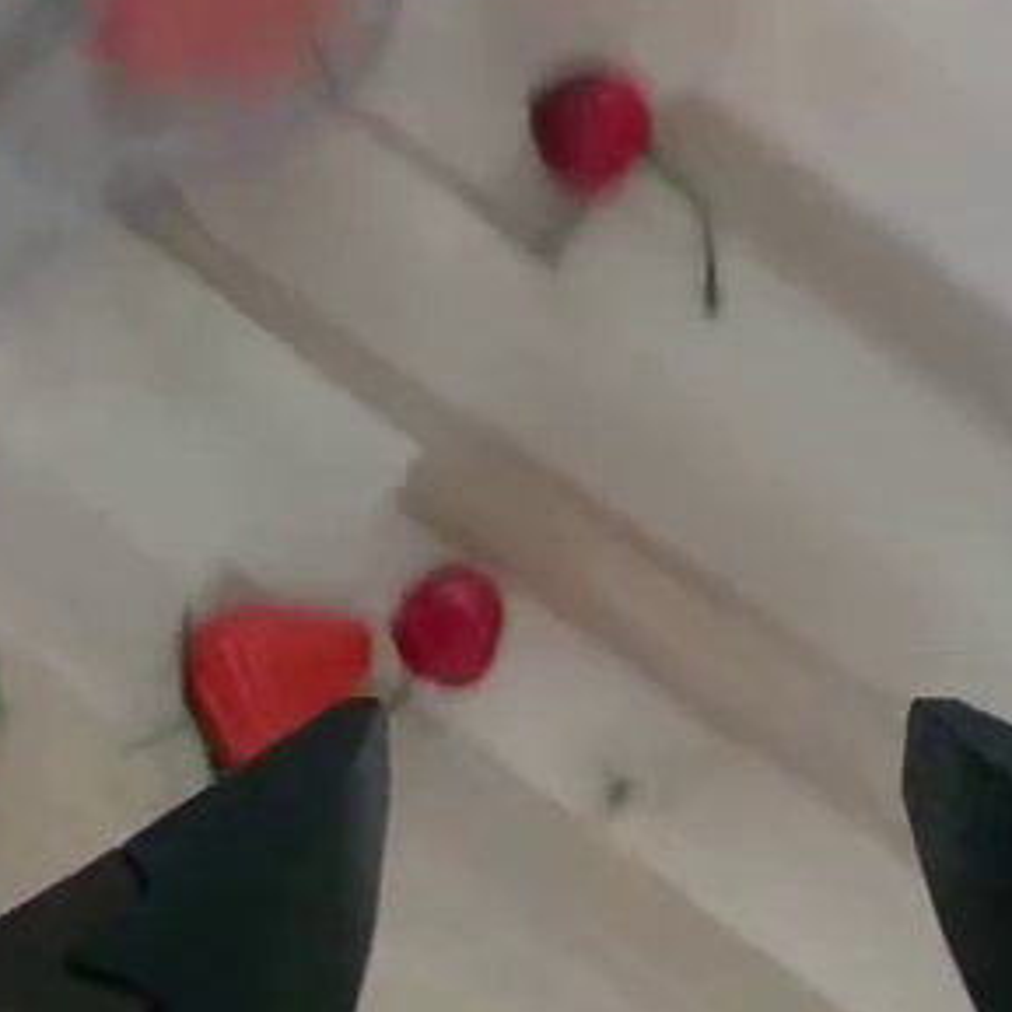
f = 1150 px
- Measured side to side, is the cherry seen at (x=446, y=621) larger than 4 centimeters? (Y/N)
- N
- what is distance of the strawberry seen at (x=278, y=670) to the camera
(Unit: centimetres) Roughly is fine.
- 22 centimeters
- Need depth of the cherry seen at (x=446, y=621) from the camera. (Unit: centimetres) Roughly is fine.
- 22 centimeters
